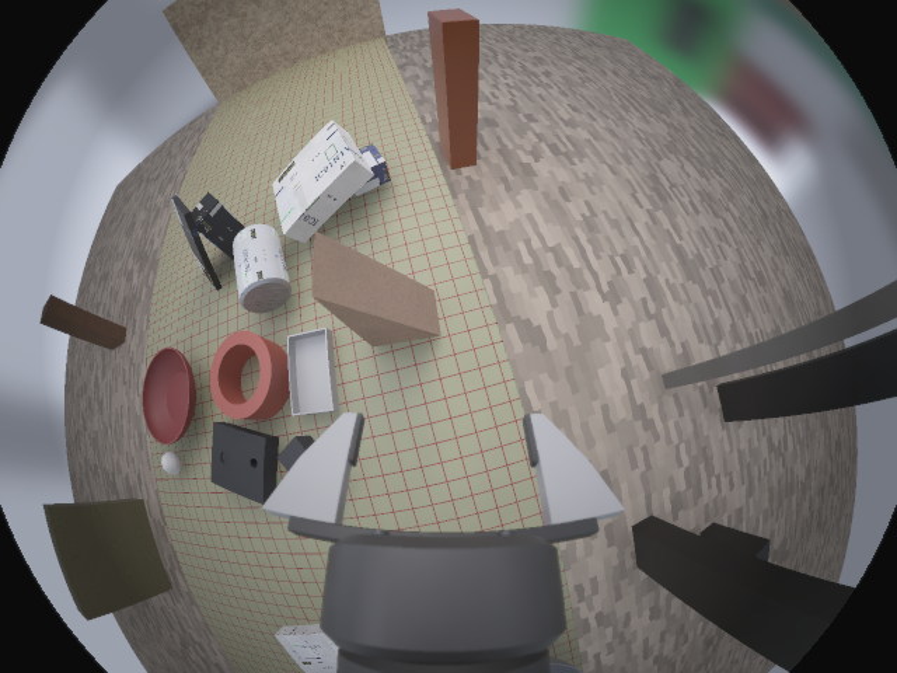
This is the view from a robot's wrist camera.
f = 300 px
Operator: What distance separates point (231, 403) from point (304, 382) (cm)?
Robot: 10.3
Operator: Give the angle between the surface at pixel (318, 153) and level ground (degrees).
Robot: 23
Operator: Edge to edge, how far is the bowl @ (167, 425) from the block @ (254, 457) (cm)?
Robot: 4.9
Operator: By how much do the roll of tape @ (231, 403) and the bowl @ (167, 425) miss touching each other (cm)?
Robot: 5.4
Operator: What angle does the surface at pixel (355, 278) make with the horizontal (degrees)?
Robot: 62
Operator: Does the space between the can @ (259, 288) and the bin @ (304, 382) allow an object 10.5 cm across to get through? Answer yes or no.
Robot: no
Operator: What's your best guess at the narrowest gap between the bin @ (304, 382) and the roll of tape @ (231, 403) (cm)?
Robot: 0.6
